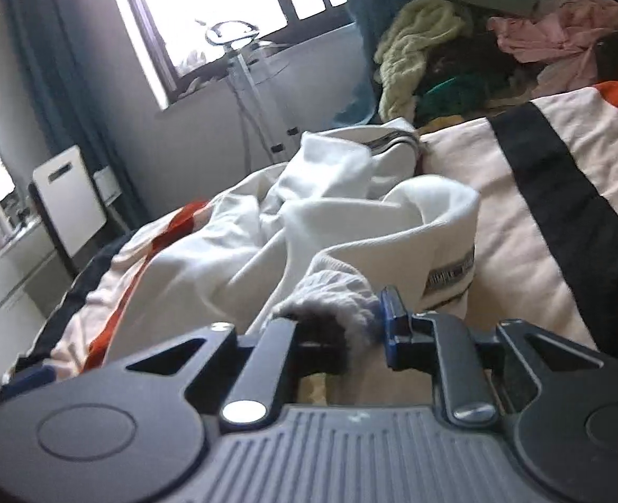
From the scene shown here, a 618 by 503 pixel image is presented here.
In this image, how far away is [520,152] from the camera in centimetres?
47.7

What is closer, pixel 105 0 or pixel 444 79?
pixel 444 79

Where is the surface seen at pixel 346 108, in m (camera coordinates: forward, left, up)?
(1.552, -0.149, 0.585)

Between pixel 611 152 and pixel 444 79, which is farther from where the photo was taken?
pixel 444 79

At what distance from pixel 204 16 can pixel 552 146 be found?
1.891m

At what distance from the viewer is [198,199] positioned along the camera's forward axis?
2.091 meters

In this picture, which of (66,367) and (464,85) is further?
(464,85)

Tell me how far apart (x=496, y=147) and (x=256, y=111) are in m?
1.363

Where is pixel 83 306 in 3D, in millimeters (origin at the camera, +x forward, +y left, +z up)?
(662, 431, -112)

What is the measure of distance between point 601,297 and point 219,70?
6.493 ft

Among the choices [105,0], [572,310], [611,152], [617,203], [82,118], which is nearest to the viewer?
[572,310]

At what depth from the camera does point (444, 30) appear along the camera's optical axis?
1189 mm

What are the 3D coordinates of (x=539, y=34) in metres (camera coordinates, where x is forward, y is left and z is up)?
(0.983, -0.740, 0.701)

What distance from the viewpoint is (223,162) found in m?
1.983

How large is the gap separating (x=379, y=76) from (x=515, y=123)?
108.5 cm

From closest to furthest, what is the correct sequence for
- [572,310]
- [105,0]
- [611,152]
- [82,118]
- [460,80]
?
[572,310] → [611,152] → [460,80] → [105,0] → [82,118]

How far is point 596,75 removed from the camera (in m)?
0.861

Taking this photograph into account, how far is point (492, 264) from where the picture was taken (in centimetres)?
35.5

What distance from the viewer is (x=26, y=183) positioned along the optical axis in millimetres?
1785

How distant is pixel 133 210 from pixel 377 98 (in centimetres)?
144.9

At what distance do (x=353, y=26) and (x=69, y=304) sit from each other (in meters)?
1.552

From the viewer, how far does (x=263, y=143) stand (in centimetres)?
172.9

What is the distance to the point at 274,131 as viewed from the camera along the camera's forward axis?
68.64 inches
